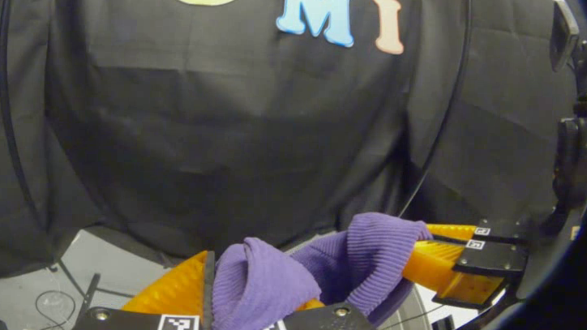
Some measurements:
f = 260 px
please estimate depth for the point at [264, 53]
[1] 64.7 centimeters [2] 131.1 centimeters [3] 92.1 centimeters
[1]

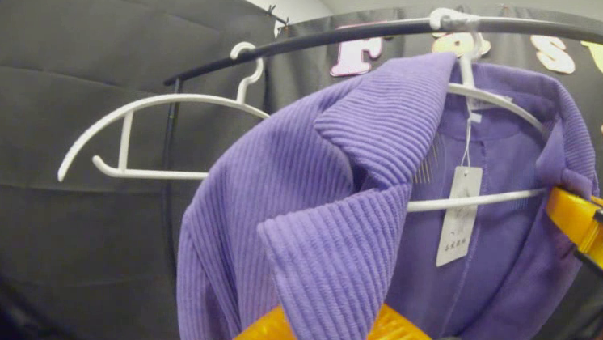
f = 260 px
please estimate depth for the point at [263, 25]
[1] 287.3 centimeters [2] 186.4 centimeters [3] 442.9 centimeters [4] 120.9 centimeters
[4]

